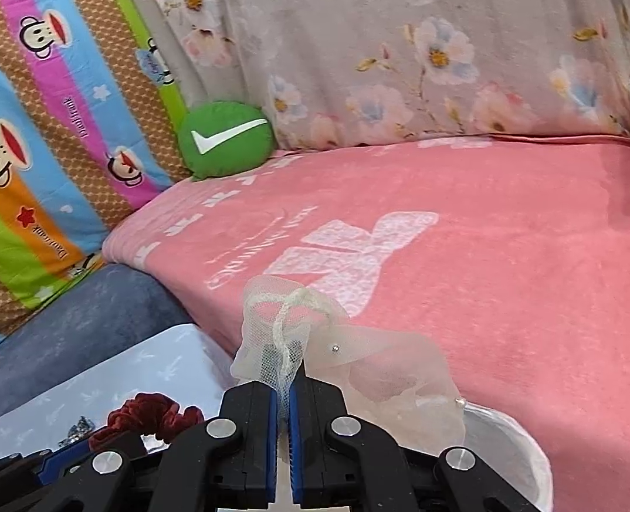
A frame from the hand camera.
Question: At which pixel can you see the white-lined trash bin, and how far away, in centimetres?
Answer: x=515, y=455, 27.1 centimetres

Question: Compute the depth of the spot at pixel x=272, y=120 in camera coordinates. (Unit: centimetres)
Answer: 125.1 centimetres

Question: The spot at pixel x=453, y=14 is how far from the camera, in centimetres?
Answer: 64.0 centimetres

